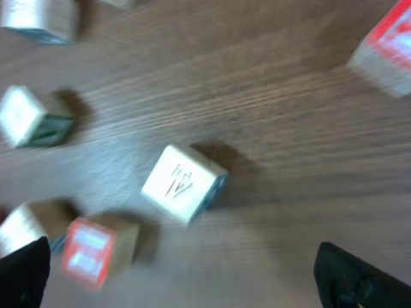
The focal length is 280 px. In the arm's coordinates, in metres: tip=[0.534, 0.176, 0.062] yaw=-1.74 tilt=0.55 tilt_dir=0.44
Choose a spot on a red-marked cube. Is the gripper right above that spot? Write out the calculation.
Red-marked cube: pixel (96, 248)
Where the gripper would land: (222, 216)
Error right in the picture ≈ -0.066 m
Error up in the picture ≈ -0.018 m
Picture right, in the arm's axes = (cos(yaw), sin(yaw)) = (cos(-1.74), sin(-1.74)) = (-0.168, -0.986)
Picture up, in the arm's axes = (-sin(yaw), cos(yaw)) = (0.986, -0.168)
Move = error right * picture right + error up * picture up = -0.066 * (-0.168, -0.986) + (-0.018) * (0.986, -0.168) = (-0.007, 0.068) m
Goal = tip + move = (0.534, 0.176) + (-0.007, 0.068) = (0.527, 0.244) m
Length of the move = sqrt((-0.007)^2 + 0.068^2) = 0.068 m
Lined up (within 0.02 m)? 0.068 >= 0.02, so no
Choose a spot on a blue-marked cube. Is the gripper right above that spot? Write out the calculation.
Blue-marked cube: pixel (184, 181)
Where the gripper would land: (222, 216)
Error right in the picture ≈ -0.013 m
Error up in the picture ≈ 0.022 m
Picture right, in the arm's axes = (cos(yaw), sin(yaw)) = (cos(-1.74), sin(-1.74)) = (-0.168, -0.986)
Picture up, in the arm's axes = (-sin(yaw), cos(yaw)) = (0.986, -0.168)
Move = error right * picture right + error up * picture up = -0.013 * (-0.168, -0.986) + 0.022 * (0.986, -0.168) = (0.024, 0.009) m
Goal = tip + move = (0.534, 0.176) + (0.024, 0.009) = (0.558, 0.185) m
Length of the move = sqrt(0.024^2 + 0.009^2) = 0.026 m
Lined up (within 0.02 m)? 0.026 >= 0.02, so no
